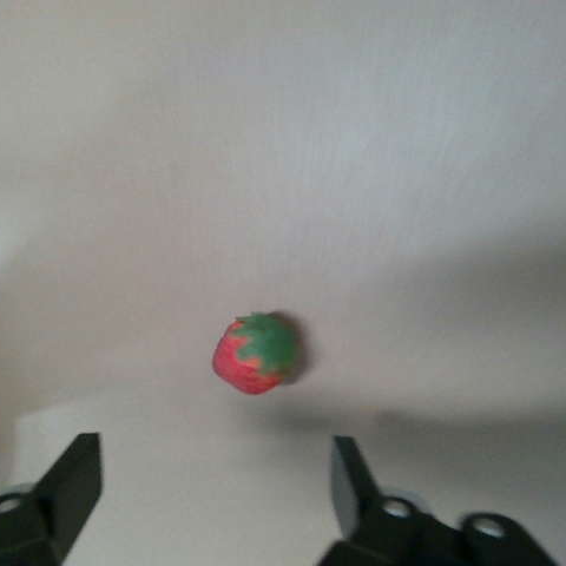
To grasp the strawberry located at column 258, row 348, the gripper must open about 1.2 inches.
